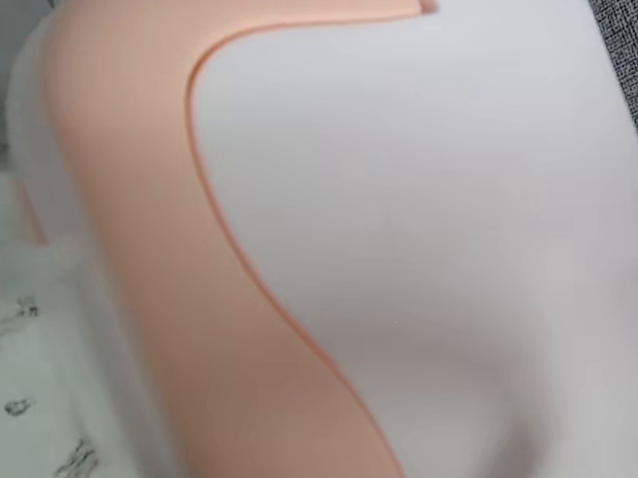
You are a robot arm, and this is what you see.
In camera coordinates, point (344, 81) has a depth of 110 millimetres.
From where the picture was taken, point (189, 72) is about 101 millimetres away.
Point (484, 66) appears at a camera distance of 128 millimetres.
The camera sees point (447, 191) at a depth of 115 millimetres.
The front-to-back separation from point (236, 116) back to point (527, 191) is 24 millimetres.
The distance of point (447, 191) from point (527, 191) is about 25 millimetres.
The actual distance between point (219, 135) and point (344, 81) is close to 27 millimetres.
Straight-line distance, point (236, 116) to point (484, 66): 63 millimetres.
